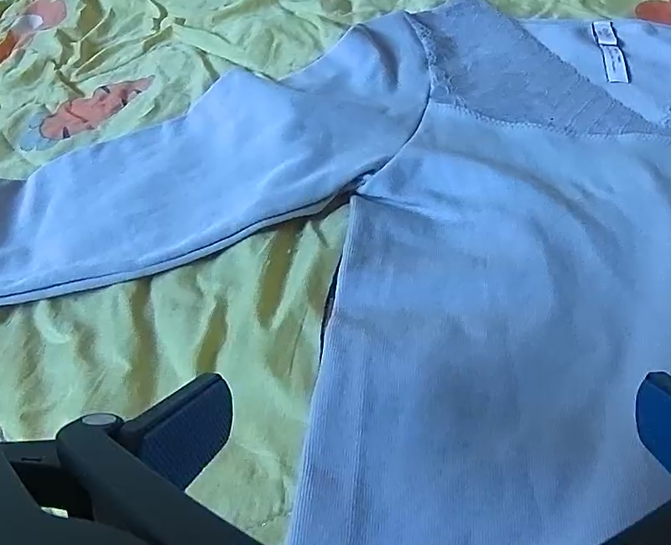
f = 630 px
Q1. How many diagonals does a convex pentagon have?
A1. A convex pentagon has five diagonals.

Q2. The neck label at pixel column 610, row 54 and the spot at column 521, row 150: which one is nearer to the camera?
A2. The spot at column 521, row 150

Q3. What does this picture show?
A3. A pale long-sleeved top with a lacy panel near the neck is spread out on a yellow-green patterned cloth, with dark gripper jaws at the bottom edge.

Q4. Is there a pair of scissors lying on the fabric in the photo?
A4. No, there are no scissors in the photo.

Q5. Depth to the spot at column 599, row 528, please. [cm]
A5. ~16.4 cm

Q6. Let me know how far beyond the spot at column 53, row 532 the spot at column 85, row 40 sits along the viewing direction. [cm]
A6. ~38.9 cm

Q7. What's the distance from my viewpoint to the spot at column 415, row 200 in cm?
A7. ~27.4 cm

